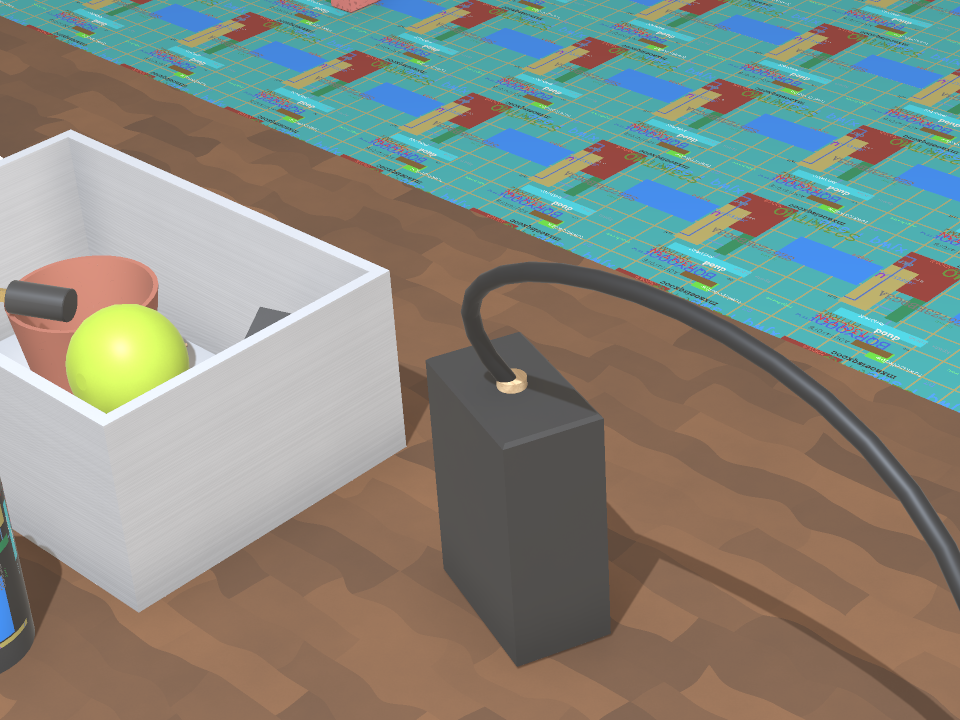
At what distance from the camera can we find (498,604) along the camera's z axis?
102.3 centimetres

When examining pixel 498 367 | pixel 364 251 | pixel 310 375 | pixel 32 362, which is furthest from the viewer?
pixel 364 251

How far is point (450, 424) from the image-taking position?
101.5cm

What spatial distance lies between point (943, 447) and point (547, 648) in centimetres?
28.8

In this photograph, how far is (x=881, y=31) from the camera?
321.5cm

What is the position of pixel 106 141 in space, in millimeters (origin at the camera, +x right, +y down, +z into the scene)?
(-291, -170, 1579)

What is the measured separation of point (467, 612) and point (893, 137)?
6.491 ft

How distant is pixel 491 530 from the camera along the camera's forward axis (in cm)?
100.1

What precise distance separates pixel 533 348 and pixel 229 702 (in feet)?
0.769

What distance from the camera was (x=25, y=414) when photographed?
1.076m

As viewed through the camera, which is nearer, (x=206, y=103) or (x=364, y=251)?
(x=364, y=251)

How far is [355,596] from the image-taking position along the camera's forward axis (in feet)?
3.549

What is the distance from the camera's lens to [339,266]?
115.4 cm

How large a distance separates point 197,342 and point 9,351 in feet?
0.405

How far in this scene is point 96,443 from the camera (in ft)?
3.382

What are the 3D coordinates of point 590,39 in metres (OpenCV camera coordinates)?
(0.178, -0.515, 3.256)

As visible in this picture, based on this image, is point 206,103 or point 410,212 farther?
point 206,103
